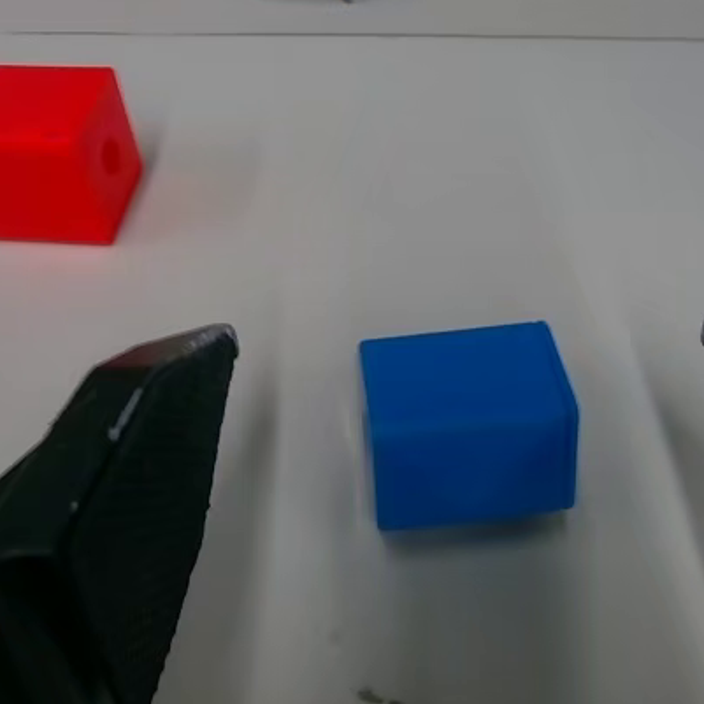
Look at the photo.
With zero at the image's left edge, would a horizontal ruler reading at the blue block at pixel (x=473, y=406) exceed one at the red block at pixel (x=37, y=146)?
A: yes
B: no
A
With scissors working up from the picture's bottom, which of the red block at pixel (x=37, y=146) or the blue block at pixel (x=473, y=406) do they reach first?
A: the blue block
B: the red block
A
Where, left or right, would the blue block at pixel (x=473, y=406) be in a top-bottom flipped copy of the picture?
A: left
B: right
B
Ranked by vertical place in the image, with rank 1 nearest the top edge, which of the red block at pixel (x=37, y=146) or the blue block at pixel (x=473, y=406) has the higher-numbered rank?
A: the red block
B: the blue block
B
